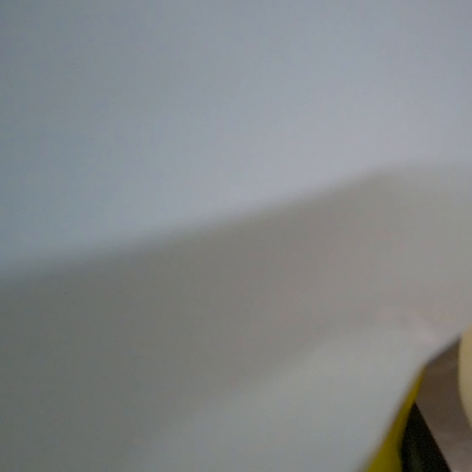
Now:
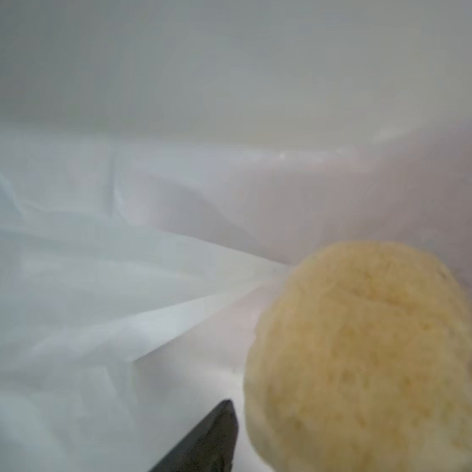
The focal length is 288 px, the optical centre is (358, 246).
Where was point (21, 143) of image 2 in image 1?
[24, 150]
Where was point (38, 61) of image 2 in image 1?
[33, 61]
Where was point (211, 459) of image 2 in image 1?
on the gripper
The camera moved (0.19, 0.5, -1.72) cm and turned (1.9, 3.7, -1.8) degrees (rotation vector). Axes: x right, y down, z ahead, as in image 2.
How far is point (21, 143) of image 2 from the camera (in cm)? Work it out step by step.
Same point in image 1: (24, 150)
Lens distortion: small, but non-square pixels can throw off triangulation
Estimated depth ≈ 15.8 cm
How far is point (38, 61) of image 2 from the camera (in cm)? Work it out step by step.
Same point in image 1: (33, 61)
Lens distortion: small, but non-square pixels can throw off triangulation
Estimated depth ≈ 15.6 cm
